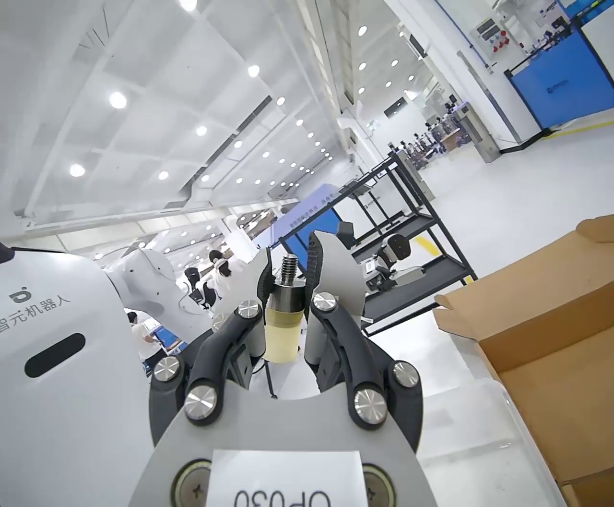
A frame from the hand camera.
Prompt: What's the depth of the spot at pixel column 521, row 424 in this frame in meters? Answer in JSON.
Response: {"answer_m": 0.21}

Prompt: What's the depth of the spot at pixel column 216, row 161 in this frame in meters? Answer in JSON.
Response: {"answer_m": 5.24}

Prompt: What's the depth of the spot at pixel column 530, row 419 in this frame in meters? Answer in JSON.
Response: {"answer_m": 0.27}

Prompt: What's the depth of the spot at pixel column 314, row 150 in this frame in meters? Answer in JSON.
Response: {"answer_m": 5.75}

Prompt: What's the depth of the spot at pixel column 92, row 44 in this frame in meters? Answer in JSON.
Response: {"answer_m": 2.08}

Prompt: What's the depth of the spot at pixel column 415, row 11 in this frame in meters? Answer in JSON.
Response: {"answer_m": 2.13}

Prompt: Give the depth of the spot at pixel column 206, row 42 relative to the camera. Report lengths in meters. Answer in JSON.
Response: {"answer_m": 2.89}

